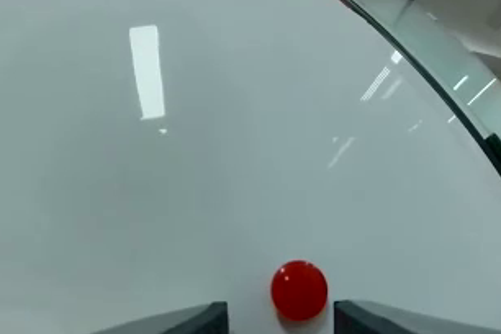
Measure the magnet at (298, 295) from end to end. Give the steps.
Physical size ≈ 3.0 cm
Edge pixels: (298, 261), (298, 320)
Apparent size = 320 − 261 = 59 px
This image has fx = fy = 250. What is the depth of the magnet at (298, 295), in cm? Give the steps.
Distance from the camera = focal length × physical size / apparent size = 250 × 3.0 / 59 = 12.7 cm
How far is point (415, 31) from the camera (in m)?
1.031
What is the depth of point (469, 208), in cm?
19.5
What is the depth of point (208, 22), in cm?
21.7
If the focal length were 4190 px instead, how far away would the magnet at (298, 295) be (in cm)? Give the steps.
Distance from the camera = focal length × physical size / apparent size = 4190 × 3.0 / 59 = 213.1 cm
